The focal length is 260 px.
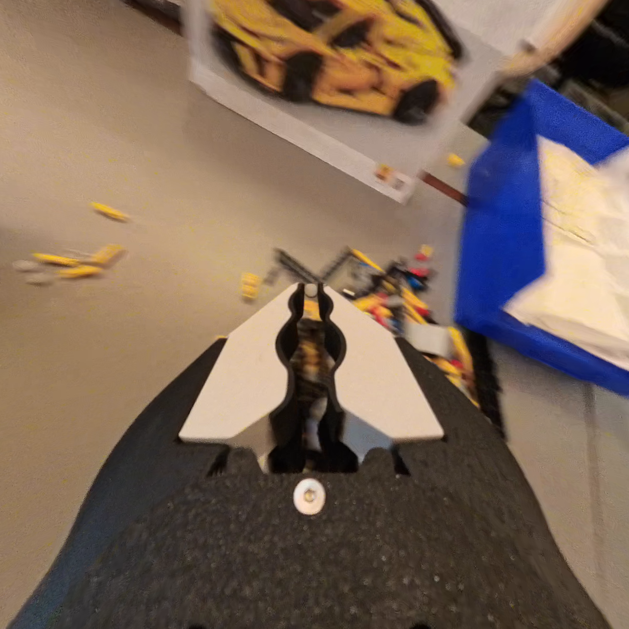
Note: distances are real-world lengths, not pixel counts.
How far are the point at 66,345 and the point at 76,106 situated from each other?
22.2 cm

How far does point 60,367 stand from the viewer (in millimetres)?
171

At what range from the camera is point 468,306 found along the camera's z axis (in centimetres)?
25.6

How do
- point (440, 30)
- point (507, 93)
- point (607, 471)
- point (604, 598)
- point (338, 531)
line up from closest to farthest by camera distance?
1. point (338, 531)
2. point (440, 30)
3. point (604, 598)
4. point (607, 471)
5. point (507, 93)

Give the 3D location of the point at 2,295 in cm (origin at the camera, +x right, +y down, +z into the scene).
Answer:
(-20.7, -1.3, 17.5)

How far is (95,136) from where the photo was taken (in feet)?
0.77

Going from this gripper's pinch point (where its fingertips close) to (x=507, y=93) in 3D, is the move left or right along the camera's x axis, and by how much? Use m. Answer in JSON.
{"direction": "right", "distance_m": 1.253}

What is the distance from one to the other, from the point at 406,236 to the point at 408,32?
0.17 metres

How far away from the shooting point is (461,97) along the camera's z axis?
0.23m

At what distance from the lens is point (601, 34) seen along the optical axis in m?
1.27

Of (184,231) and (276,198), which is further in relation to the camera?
(276,198)

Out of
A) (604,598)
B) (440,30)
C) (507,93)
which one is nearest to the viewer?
(440,30)

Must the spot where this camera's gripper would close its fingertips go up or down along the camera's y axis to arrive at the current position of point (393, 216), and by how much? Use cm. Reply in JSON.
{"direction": "up", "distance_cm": 9.8}

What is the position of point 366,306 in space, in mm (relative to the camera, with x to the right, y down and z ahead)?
(45, -7, 228)

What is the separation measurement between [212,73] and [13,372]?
0.31 meters

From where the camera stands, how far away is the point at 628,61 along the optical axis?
50.95 inches

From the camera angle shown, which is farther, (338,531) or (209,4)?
(209,4)

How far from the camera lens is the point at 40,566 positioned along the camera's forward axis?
140mm

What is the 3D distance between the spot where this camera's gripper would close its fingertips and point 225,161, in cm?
19.9

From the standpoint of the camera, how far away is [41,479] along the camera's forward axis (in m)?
0.15

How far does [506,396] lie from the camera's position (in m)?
0.26

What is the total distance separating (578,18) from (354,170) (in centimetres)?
19.5

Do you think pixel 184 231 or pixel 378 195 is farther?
pixel 378 195

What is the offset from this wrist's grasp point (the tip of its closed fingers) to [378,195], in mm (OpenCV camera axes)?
(76, -125, 159)

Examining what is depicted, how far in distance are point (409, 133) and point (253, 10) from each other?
16.8 centimetres

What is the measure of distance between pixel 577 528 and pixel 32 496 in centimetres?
41.3

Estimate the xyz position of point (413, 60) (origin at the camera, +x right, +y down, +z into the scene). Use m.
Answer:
(0.082, -0.210, 0.219)
